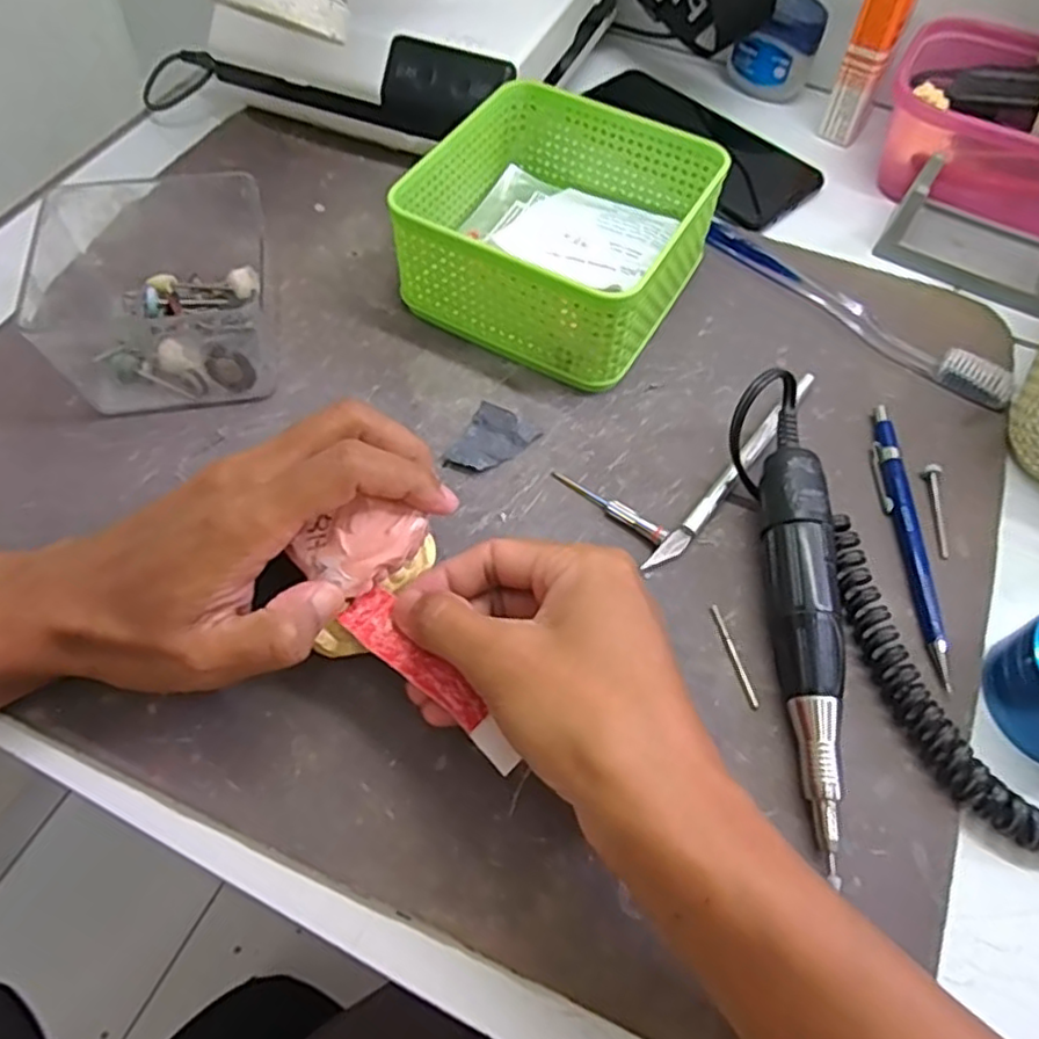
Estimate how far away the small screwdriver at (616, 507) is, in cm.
33.3
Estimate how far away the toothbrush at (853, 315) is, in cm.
39.9
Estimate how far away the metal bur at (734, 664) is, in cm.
30.1
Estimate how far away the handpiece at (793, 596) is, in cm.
29.6
